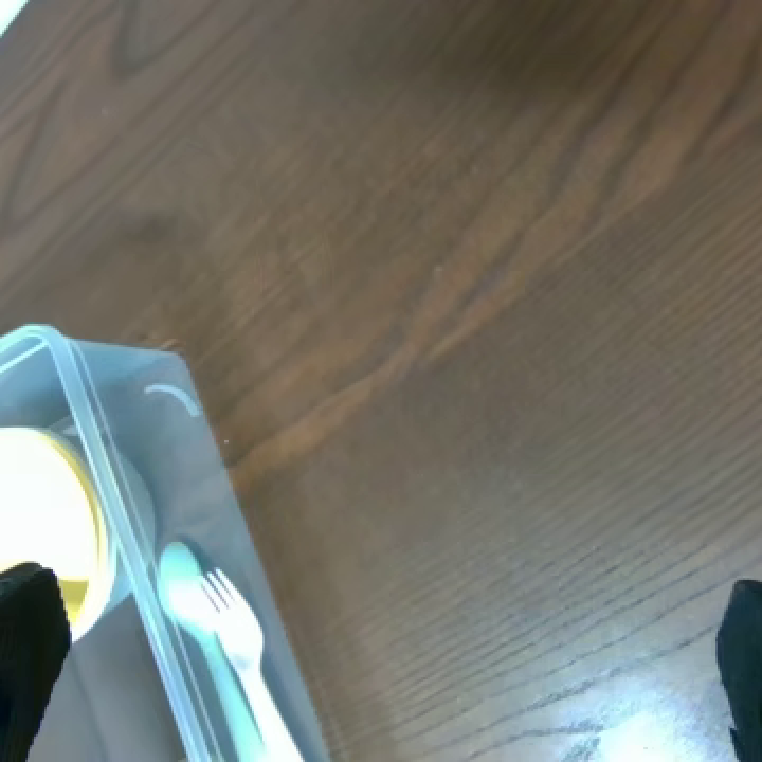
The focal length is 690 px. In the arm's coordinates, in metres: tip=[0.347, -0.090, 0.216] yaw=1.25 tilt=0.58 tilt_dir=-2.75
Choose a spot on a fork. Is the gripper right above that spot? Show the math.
Fork: at (236, 621)
Going straight down, the gripper lands at: (590, 458)
Error right in the picture ≈ -0.185 m
Error up in the picture ≈ -0.098 m
Picture right, in the arm's axes = (cos(yaw), sin(yaw)) = (cos(1.25), sin(1.25)) = (0.315, 0.949)
Picture up, in the arm's axes = (-sin(yaw), cos(yaw)) = (-0.949, 0.315)
Move = error right * picture right + error up * picture up = -0.185 * (0.315, 0.949) + (-0.098) * (-0.949, 0.315) = (0.035, -0.206) m
Target = tip + move = (0.347, -0.090) + (0.035, -0.206) = (0.382, -0.296) m
Length of the move = sqrt(0.035^2 + (-0.206)^2) = 0.209 m
Lined up (within 0.02 m)? 0.209 >= 0.02, so no
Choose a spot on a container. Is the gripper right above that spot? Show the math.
Container: at (138, 708)
Going straight down, the gripper lands at: (590, 458)
Error right in the picture ≈ -0.259 m
Error up in the picture ≈ -0.163 m
Picture right, in the arm's axes = (cos(yaw), sin(yaw)) = (cos(1.25), sin(1.25)) = (0.315, 0.949)
Picture up, in the arm's axes = (-sin(yaw), cos(yaw)) = (-0.949, 0.315)
Move = error right * picture right + error up * picture up = -0.259 * (0.315, 0.949) + (-0.163) * (-0.949, 0.315) = (0.073, -0.297) m
Target = tip + move = (0.347, -0.090) + (0.073, -0.297) = (0.420, -0.387) m
Length of the move = sqrt(0.073^2 + (-0.297)^2) = 0.306 m
Lined up (within 0.02 m)? 0.306 >= 0.02, so no
